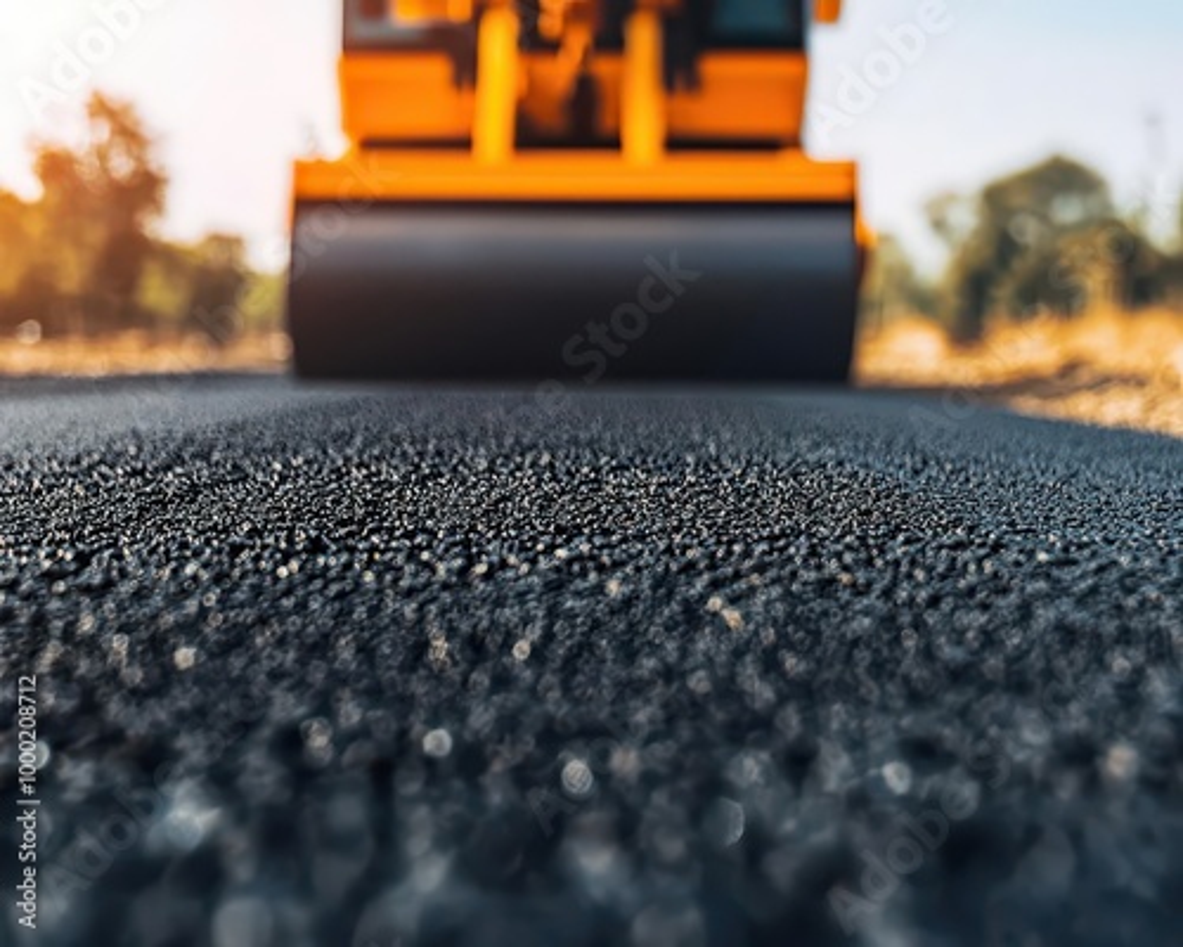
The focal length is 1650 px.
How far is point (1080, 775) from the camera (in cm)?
246.8
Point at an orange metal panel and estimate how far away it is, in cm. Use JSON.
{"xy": [571, 181], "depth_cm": 494.2}
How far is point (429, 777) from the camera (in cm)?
247.4
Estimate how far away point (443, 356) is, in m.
5.027
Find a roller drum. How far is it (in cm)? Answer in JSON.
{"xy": [573, 294], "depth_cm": 491.2}
